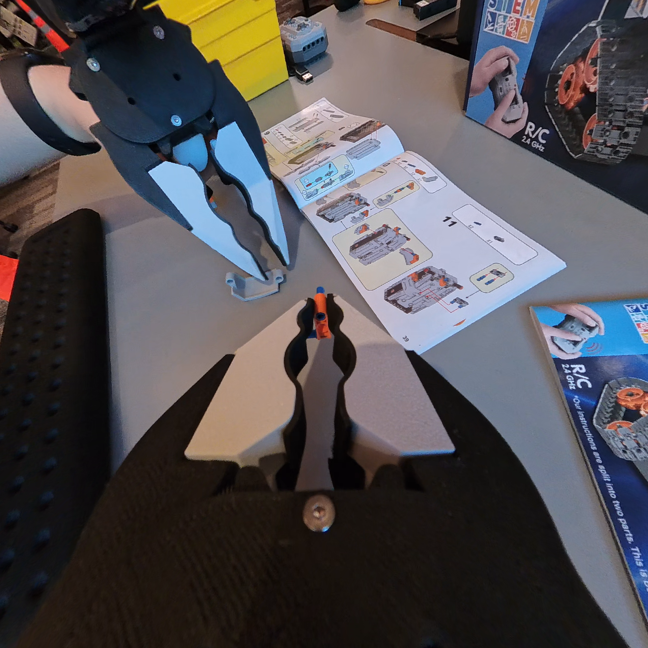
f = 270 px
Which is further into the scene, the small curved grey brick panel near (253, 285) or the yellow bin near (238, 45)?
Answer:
Looks like the yellow bin.
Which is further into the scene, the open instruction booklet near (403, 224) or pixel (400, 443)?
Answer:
Looks like the open instruction booklet near (403, 224).
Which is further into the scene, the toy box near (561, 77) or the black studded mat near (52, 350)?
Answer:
Looks like the black studded mat.
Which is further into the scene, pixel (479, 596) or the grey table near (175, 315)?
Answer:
Looks like the grey table near (175, 315).
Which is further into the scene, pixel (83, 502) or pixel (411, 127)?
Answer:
Looks like pixel (411, 127).
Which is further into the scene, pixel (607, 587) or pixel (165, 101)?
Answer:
Looks like pixel (165, 101).
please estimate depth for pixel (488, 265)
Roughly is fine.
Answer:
Pixel (488, 265) sits about 198 millimetres away.
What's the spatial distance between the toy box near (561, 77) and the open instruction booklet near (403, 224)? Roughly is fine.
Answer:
Somewhere around 140 millimetres.
